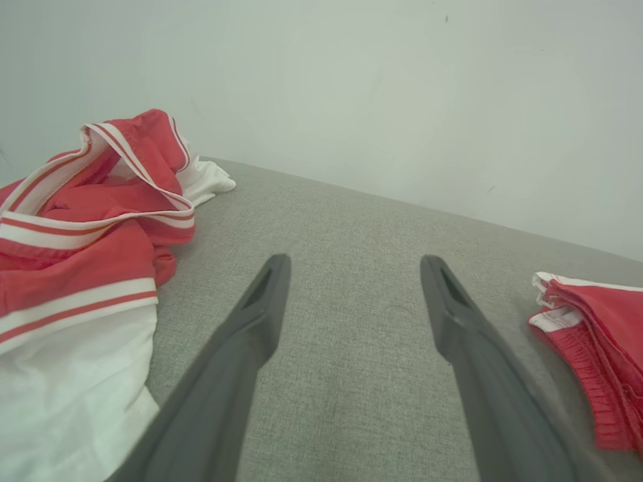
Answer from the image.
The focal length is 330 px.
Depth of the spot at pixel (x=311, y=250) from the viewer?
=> ~29.9 cm
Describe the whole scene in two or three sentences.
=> Two dark gripper fingers reach over a grey, fabric-like surface with a plain pale wall behind it. A crumpled red and white cloth item with striped trim lies on the left, and a red one with white trim and a ribbed band is partly in view at the right edge.
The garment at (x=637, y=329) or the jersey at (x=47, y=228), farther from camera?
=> the garment
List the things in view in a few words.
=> Red-and-white fabric items, gripper fingers, grey surface, pale wall.
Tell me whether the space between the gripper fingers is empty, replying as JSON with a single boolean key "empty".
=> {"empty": true}
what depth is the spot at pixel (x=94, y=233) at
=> ~19.7 cm
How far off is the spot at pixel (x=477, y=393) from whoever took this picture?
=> ~6.9 cm
